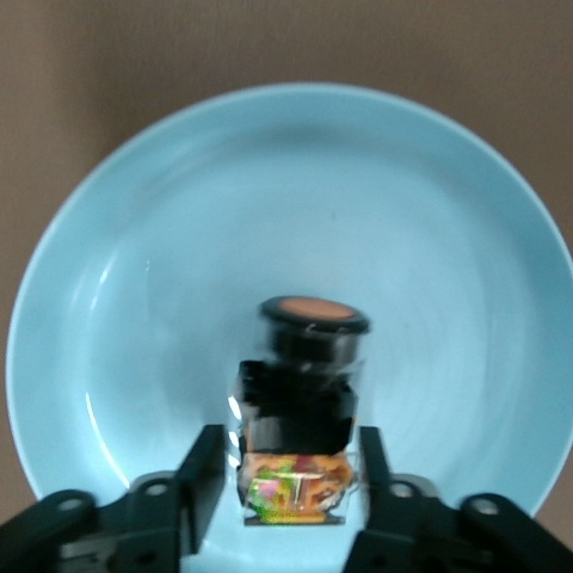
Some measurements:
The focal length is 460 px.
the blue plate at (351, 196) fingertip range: 96mm
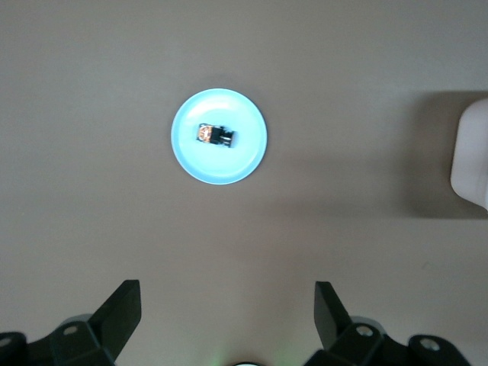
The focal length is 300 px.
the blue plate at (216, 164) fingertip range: 450mm
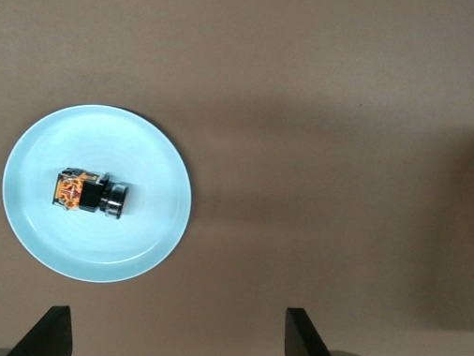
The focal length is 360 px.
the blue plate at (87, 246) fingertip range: 252mm
